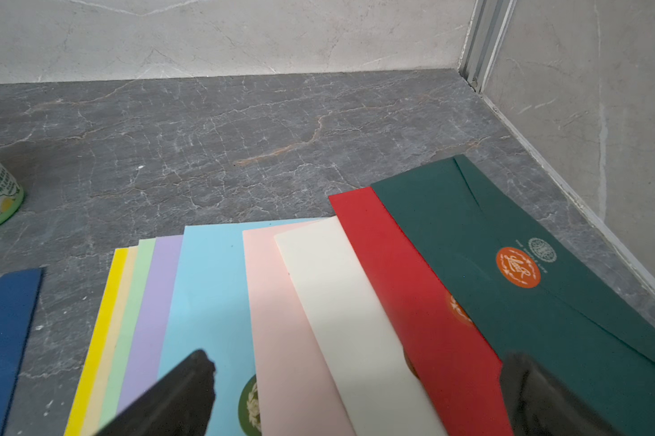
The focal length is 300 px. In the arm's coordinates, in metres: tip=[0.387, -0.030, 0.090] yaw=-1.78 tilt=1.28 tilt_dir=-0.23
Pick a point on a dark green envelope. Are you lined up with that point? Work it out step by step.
Dark green envelope: pixel (554, 294)
Going straight down, the gripper lands at: (356, 429)
Error right in the image ≈ 0.139 m
Error up in the image ≈ 0.077 m
Image right, in the arm's axes = (cos(yaw), sin(yaw)) = (cos(-1.78), sin(-1.78)) = (-0.208, -0.978)
Image up, in the arm's axes = (-sin(yaw), cos(yaw)) = (0.978, -0.208)
Move = error right × image right + error up × image up = 0.139 × (-0.208, -0.978) + 0.077 × (0.978, -0.208) = (0.046, -0.152) m
New position = tip + move = (0.387, -0.030) + (0.046, -0.152) = (0.433, -0.182) m
Length of the move = √(0.046² + (-0.152)²) = 0.159 m
Lined up (within 0.02 m)? 0.159 ≥ 0.02, so no
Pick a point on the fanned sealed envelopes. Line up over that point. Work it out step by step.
Fanned sealed envelopes: pixel (210, 294)
Going straight down, the gripper lands at: (356, 429)
Error right in the image ≈ -0.096 m
Error up in the image ≈ 0.064 m
Image right, in the arm's axes = (cos(yaw), sin(yaw)) = (cos(-1.78), sin(-1.78)) = (-0.208, -0.978)
Image up, in the arm's axes = (-sin(yaw), cos(yaw)) = (0.978, -0.208)
Move = error right × image right + error up × image up = -0.096 × (-0.208, -0.978) + 0.064 × (0.978, -0.208) = (0.083, 0.081) m
New position = tip + move = (0.387, -0.030) + (0.083, 0.081) = (0.470, 0.051) m
Length of the move = √(0.083² + 0.081²) = 0.116 m
Already lined up (within 0.02 m)? 0.116 ≥ 0.02, so no
